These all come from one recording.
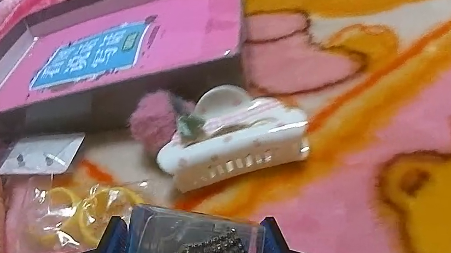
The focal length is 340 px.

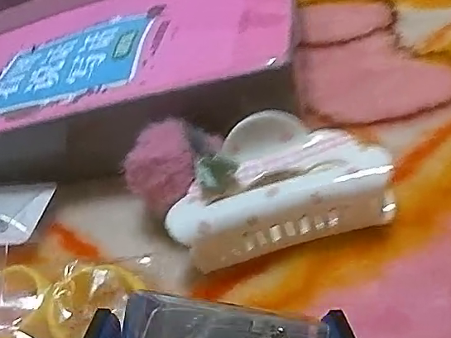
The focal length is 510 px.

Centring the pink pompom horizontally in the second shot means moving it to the right.
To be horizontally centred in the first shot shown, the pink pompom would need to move right.
